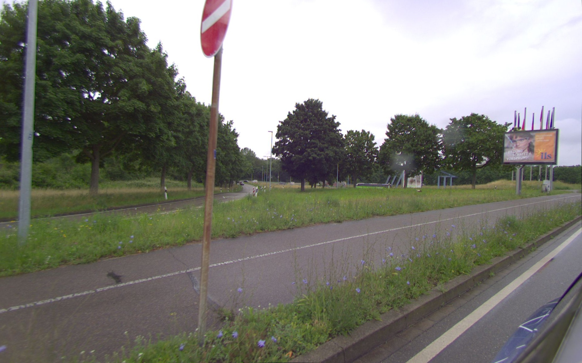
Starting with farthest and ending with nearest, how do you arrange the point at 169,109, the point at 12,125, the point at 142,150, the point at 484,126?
1. the point at 484,126
2. the point at 142,150
3. the point at 169,109
4. the point at 12,125

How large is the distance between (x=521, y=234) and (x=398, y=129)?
5248cm

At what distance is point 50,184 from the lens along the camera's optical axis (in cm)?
4628

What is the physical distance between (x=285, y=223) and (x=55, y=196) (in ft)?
58.8

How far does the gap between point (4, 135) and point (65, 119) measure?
3570mm

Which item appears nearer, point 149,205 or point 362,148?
point 149,205

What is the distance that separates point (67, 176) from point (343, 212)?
187ft

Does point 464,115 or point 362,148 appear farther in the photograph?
point 362,148

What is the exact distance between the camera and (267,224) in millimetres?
7603

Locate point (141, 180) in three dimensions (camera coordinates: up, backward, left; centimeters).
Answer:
(-52, -7588, 3679)

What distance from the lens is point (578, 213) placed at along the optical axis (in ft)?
38.8

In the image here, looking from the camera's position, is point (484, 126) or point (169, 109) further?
point (484, 126)

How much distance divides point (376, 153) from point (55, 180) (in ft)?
185

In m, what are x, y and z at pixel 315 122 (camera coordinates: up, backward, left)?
(8.36, -47.21, -4.50)

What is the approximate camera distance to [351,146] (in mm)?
58941

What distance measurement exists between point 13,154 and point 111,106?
5.84 metres

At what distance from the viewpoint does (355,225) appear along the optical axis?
8.25 m

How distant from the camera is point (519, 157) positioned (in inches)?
1023

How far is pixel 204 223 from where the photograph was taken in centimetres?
775

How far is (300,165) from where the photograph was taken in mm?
46315

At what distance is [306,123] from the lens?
1855 inches

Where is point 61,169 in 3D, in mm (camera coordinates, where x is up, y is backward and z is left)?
(1415, -52823, 39608)

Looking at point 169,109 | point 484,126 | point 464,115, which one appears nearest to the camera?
point 169,109
